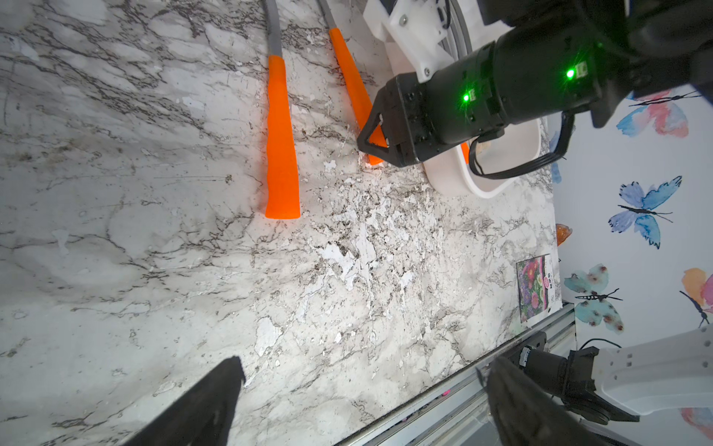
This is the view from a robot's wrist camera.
- the gripped sickle at (349, 73) vertical alignment error from the gripper axis, hand camera: 106 millimeters up
- tool-frame planar gripper move to the free sickle at (282, 155): 70 millimeters left; 40 millimeters up
- remaining stroke from fingertips to the free sickle at (282, 155): 168 millimeters
- the gripped sickle at (349, 73) horizontal offset from tool tip: 11 millimeters left
- L/R offset from the fingertips to the white tray at (459, 181): 123 millimeters right
